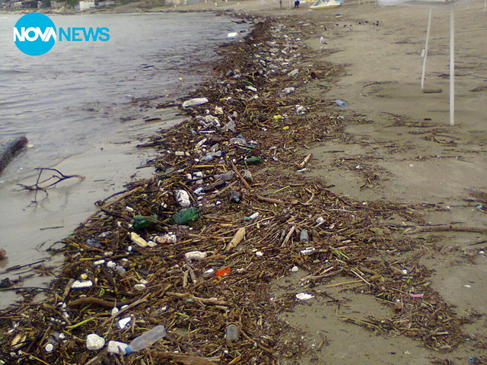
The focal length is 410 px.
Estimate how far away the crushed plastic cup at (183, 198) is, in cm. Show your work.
Opposite edges: (183, 189), (183, 207)
True size ~ 18.9 cm
Size in the image = 207 - 189 = 18 px
Distance = focal length * true size / size in the image = 410 * 18.9 / 18 = 430.5 cm
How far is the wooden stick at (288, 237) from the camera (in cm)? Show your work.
Opposite edges: (294, 225), (282, 247)
True size ~ 20.0 cm
Size in the image = sqrt((294 - 282)**2 + (247 - 225)**2) = 25 px
Distance = focal length * true size / size in the image = 410 * 20.0 / 25 = 328.0 cm
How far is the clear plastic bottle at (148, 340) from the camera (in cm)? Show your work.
Opposite edges: (126, 352), (164, 327)
True size ~ 28.2 cm
Size in the image = sqrt((164 - 126)**2 + (352 - 327)**2) = 45 px
Distance = focal length * true size / size in the image = 410 * 28.2 / 45 = 256.9 cm
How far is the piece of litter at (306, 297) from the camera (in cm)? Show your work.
Opposite edges: (295, 296), (314, 296)
True size ~ 12.4 cm
Size in the image = 314 - 295 = 19 px
Distance = focal length * true size / size in the image = 410 * 12.4 / 19 = 267.6 cm
